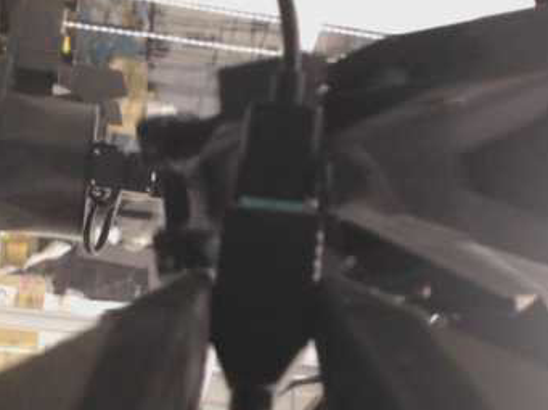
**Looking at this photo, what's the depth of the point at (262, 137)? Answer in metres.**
0.163 m.

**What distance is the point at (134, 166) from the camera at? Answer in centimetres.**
78.0 cm.

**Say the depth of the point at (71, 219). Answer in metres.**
0.779 m.

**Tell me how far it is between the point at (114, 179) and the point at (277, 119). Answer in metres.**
0.621 m.

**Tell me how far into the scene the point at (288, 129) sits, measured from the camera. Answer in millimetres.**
164 mm.

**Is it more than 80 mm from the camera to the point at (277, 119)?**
Yep.

